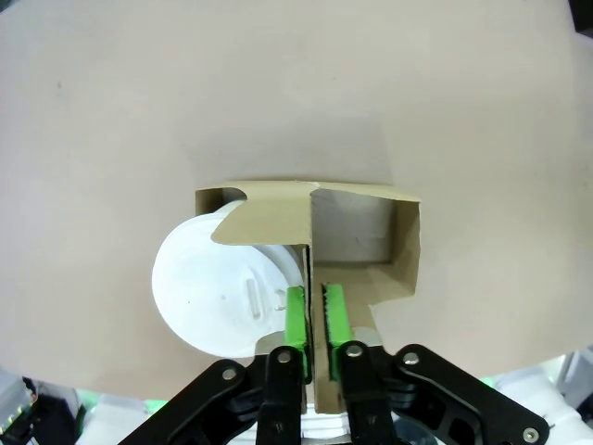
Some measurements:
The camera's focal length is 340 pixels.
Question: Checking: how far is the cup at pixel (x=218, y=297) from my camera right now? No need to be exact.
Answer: 178 millimetres

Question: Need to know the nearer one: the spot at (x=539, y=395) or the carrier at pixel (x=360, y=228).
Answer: the carrier at pixel (x=360, y=228)

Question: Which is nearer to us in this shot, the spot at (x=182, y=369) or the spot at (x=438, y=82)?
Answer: the spot at (x=438, y=82)

